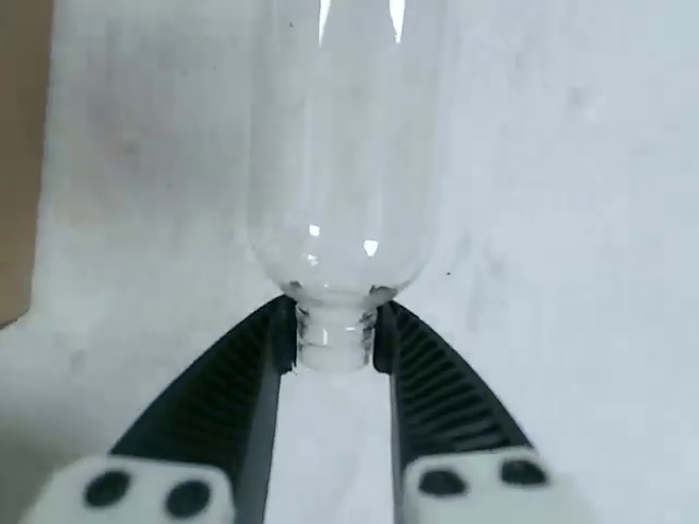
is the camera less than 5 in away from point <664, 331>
Nope
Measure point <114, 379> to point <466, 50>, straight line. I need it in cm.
17.3
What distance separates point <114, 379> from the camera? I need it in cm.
17.8
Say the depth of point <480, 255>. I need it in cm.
19.0
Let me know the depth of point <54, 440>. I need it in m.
0.178
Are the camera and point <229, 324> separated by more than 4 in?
Yep
